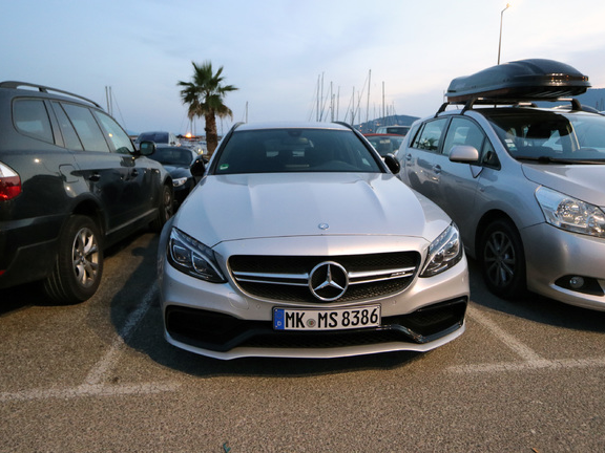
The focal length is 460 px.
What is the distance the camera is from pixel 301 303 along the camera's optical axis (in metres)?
2.28

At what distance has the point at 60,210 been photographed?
321 centimetres

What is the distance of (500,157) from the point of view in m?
3.95

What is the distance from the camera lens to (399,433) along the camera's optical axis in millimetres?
2059

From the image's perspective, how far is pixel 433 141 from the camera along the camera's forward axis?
540 centimetres

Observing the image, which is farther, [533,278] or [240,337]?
[533,278]

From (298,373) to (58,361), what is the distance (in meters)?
1.42

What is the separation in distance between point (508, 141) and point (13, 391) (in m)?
4.05

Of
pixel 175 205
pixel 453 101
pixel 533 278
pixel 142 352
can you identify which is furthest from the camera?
pixel 175 205

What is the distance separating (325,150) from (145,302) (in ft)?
6.37

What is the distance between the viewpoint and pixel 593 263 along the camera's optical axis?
9.77 ft

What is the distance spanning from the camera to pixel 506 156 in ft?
12.7

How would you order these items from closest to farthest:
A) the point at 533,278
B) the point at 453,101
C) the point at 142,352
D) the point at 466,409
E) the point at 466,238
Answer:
1. the point at 466,409
2. the point at 142,352
3. the point at 533,278
4. the point at 466,238
5. the point at 453,101

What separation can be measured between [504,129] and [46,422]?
409 cm

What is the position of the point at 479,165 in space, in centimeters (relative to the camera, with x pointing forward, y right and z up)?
(422, 162, 56)

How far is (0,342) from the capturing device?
2.94 metres

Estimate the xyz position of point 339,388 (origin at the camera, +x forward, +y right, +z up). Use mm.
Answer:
(2406, 195, -849)

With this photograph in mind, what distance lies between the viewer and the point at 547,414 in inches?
86.7

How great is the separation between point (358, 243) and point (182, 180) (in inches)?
255

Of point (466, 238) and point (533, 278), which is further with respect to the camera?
point (466, 238)

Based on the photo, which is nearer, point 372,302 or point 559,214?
point 372,302

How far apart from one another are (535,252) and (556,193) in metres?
0.44

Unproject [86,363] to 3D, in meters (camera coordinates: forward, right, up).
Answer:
(2.68, -1.26, -0.80)
